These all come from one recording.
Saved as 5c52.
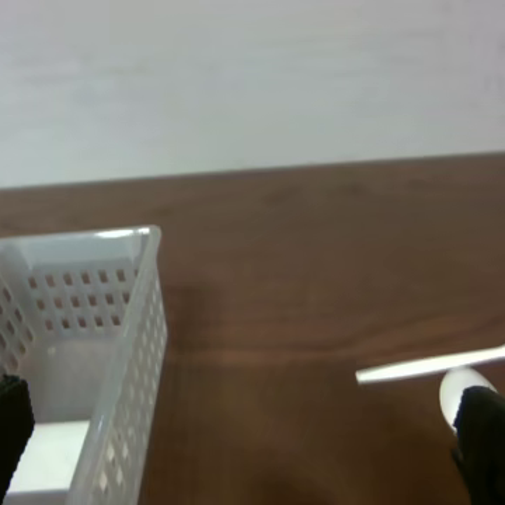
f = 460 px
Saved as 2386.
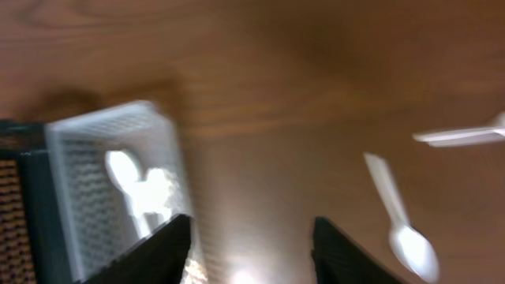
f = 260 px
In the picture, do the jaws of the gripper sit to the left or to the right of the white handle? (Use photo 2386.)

left

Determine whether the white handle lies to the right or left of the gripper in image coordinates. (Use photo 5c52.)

right

